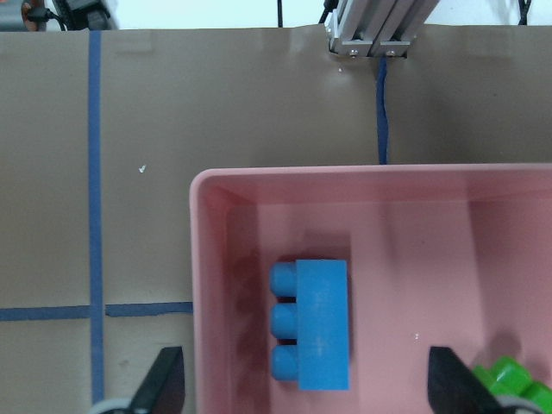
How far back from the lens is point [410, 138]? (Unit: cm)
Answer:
35.2 cm.
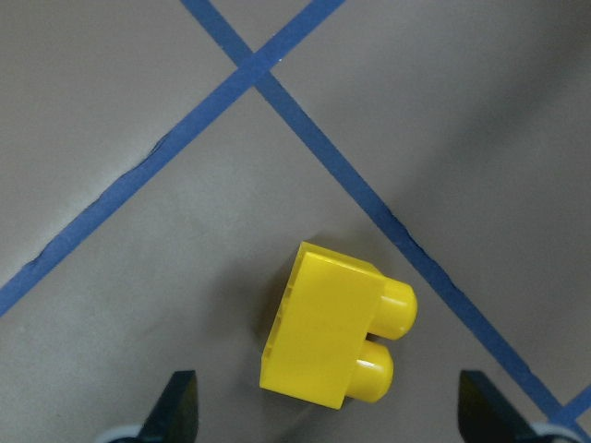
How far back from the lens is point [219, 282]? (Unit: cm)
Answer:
21.0 cm.
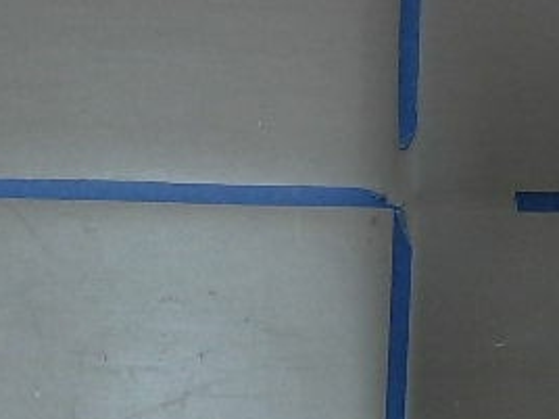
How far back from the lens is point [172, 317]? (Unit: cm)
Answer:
50.0 cm.
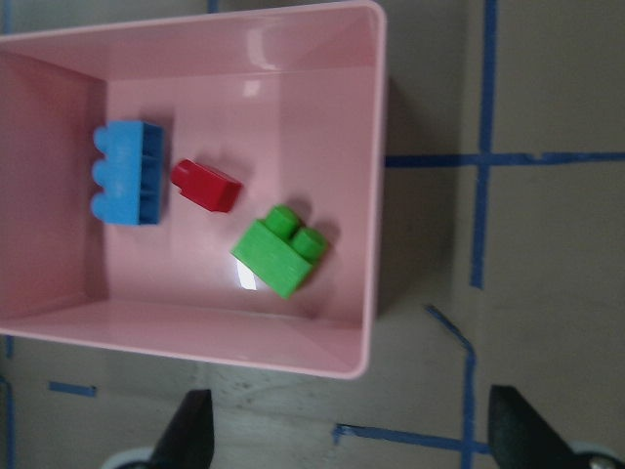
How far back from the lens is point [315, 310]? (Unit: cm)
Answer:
40.6 cm.
